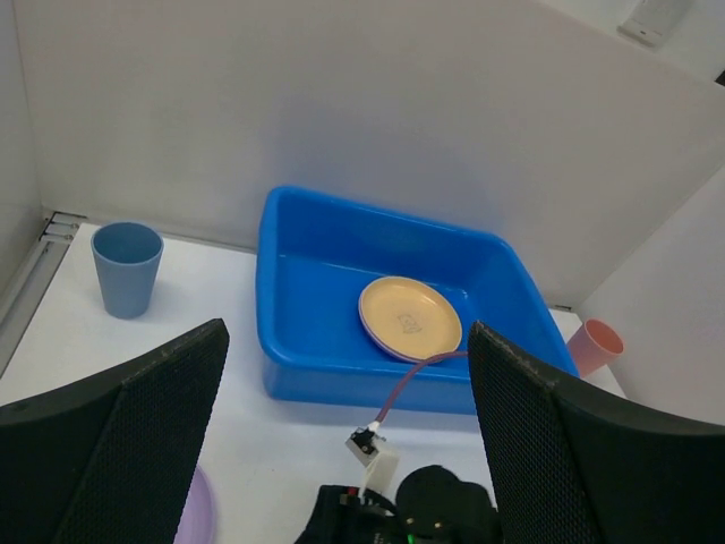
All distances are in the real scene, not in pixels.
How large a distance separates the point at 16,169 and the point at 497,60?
28.59 inches

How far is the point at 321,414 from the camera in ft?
2.160

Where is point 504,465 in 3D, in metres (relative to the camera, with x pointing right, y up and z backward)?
(0.035, -0.047, -0.109)

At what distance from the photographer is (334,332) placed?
77.4 centimetres

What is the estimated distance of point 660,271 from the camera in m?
0.956

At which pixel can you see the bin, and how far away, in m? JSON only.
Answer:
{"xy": [340, 380], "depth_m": 0.603}

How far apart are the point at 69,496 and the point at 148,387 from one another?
1.08 inches

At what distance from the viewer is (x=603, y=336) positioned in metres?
0.883

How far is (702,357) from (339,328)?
70.1 centimetres

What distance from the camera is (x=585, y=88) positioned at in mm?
725

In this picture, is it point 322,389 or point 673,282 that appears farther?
point 673,282

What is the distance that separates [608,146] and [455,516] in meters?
0.747

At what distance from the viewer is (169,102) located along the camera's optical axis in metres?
0.660

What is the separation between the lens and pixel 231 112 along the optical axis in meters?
0.684

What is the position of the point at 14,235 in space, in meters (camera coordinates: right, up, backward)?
(-0.519, 0.061, -0.656)

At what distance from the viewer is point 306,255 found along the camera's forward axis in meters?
0.868

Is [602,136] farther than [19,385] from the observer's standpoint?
Yes

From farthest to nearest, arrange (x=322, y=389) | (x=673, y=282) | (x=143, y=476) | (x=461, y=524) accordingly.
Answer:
(x=673, y=282), (x=322, y=389), (x=461, y=524), (x=143, y=476)
